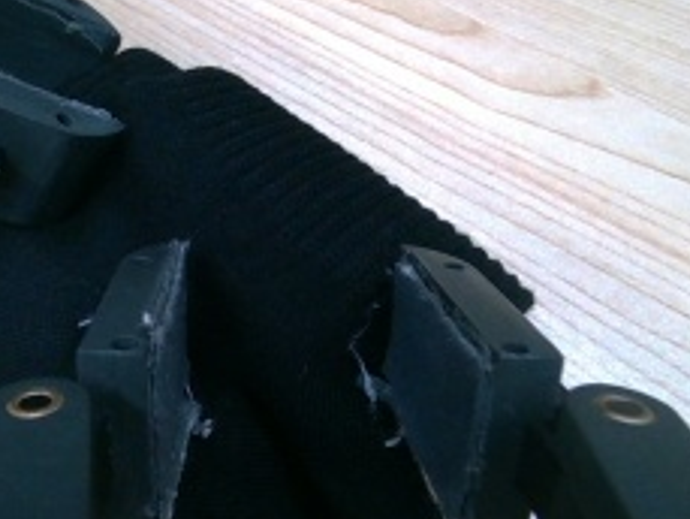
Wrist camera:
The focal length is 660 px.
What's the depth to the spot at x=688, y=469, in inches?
around 2.6 inches

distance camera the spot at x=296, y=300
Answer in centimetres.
around 9.7 centimetres

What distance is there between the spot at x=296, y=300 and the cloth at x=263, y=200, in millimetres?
around 17 millimetres

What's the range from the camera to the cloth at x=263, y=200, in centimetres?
around 10.2 centimetres

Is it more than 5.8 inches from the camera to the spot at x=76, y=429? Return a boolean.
false

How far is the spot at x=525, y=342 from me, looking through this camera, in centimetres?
around 7.8 centimetres

